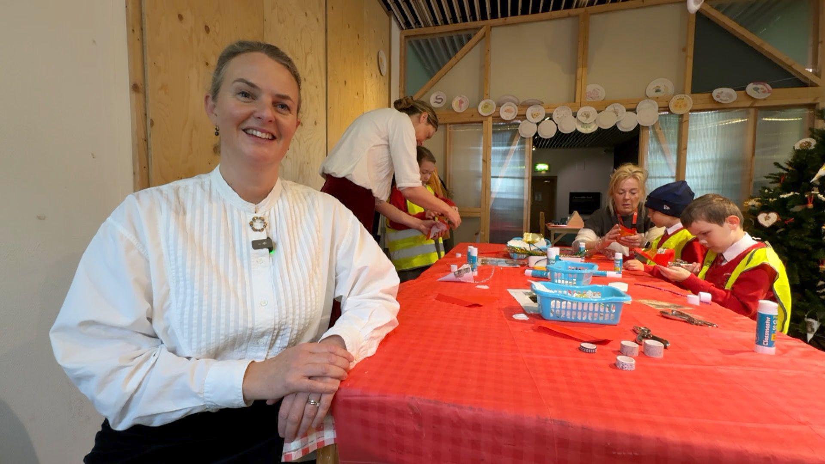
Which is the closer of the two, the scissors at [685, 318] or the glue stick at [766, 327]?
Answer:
glue stick
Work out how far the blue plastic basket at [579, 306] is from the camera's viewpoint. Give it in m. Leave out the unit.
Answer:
1.046
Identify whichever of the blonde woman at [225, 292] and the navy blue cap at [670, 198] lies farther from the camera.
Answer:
navy blue cap
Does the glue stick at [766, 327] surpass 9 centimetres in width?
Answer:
No
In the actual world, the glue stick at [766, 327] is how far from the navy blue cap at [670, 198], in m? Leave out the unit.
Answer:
1.192
